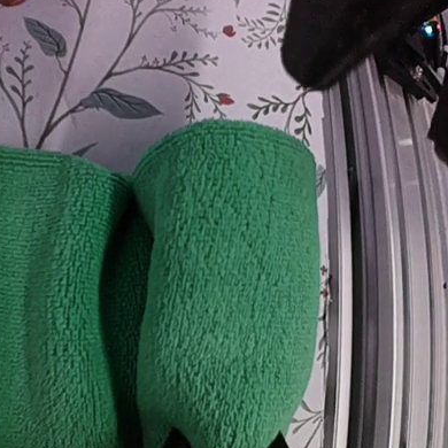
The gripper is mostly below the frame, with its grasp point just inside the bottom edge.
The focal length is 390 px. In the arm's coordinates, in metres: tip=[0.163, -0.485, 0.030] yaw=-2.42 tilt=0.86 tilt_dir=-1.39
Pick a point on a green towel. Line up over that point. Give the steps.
Green towel: at (62, 310)
Spot straight below the gripper: (225, 442)
Error right in the image: about -0.042 m
Error up in the image: about 0.033 m
Image right, in the arm's axes = (cos(yaw), sin(yaw)) = (cos(-2.42), sin(-2.42)) = (-0.751, -0.661)
Image up, in the arm's axes = (-sin(yaw), cos(yaw)) = (0.661, -0.751)
Move = error right * image right + error up * image up = -0.042 * (-0.751, -0.661) + 0.033 * (0.661, -0.751) = (0.053, 0.003) m
Goal = tip + move = (0.163, -0.485) + (0.053, 0.003) = (0.216, -0.482) m
Distance to move = sqrt(0.053^2 + 0.003^2) = 0.053 m
Already lined up (within 0.02 m)? 0.053 >= 0.02, so no
